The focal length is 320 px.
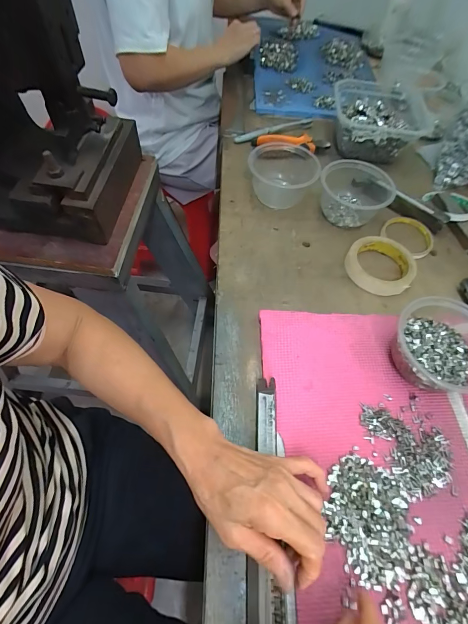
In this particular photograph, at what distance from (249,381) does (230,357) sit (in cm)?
3.7

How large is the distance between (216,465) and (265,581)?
0.108 meters

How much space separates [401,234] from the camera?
542 mm

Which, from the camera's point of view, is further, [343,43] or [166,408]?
[343,43]

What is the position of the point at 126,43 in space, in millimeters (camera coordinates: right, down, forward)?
(-206, -515, 610)

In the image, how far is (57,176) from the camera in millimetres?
448

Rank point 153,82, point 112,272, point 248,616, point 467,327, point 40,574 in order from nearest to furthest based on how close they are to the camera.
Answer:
point 248,616 → point 40,574 → point 467,327 → point 112,272 → point 153,82

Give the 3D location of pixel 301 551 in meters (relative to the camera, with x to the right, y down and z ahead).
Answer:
(0.051, 0.182, 0.241)

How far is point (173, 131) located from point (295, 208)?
1.508 ft

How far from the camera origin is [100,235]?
0.505m

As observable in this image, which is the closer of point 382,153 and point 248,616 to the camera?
point 248,616

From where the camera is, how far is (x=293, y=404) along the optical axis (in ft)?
1.190

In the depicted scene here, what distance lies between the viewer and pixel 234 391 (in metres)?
0.375

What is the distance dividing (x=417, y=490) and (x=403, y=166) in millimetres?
596

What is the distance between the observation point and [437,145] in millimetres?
651

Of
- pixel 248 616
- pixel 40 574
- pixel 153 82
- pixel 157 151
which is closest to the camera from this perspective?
pixel 248 616

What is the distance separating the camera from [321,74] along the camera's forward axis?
813mm

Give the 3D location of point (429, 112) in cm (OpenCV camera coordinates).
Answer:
(41.2, -41.9, 66.7)

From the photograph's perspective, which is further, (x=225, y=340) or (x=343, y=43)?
(x=343, y=43)

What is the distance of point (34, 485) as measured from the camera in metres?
0.325

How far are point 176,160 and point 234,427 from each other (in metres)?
0.729

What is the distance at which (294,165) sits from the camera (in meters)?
0.607
